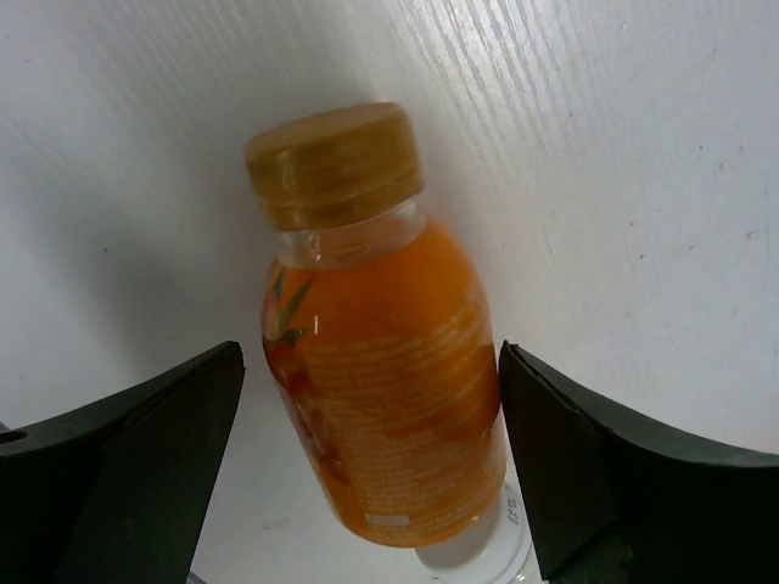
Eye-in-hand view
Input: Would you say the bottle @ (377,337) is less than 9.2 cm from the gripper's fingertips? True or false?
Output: true
